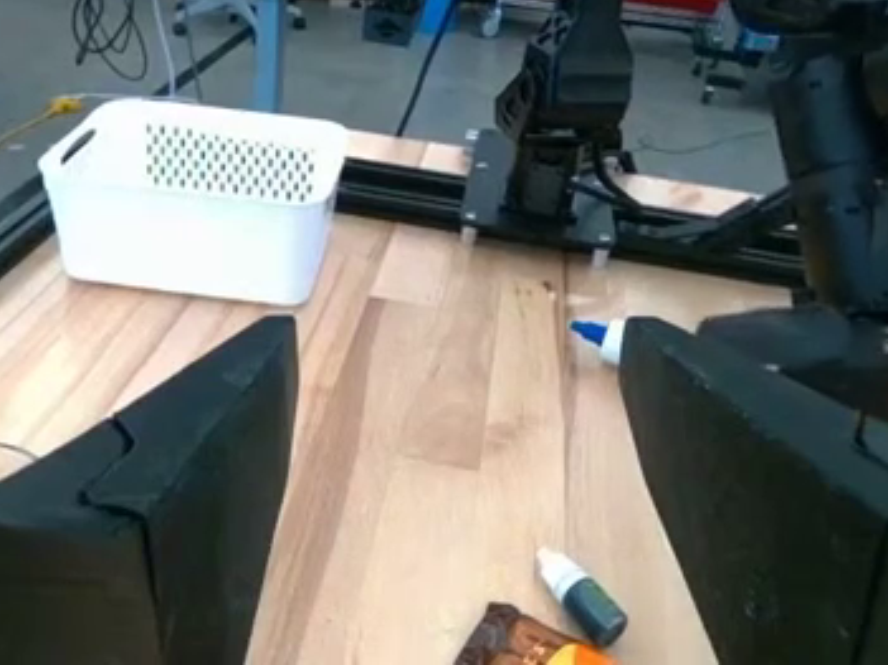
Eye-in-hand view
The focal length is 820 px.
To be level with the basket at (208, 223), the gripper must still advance forty centimetres.
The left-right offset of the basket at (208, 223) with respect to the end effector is thirteen centimetres to the left.
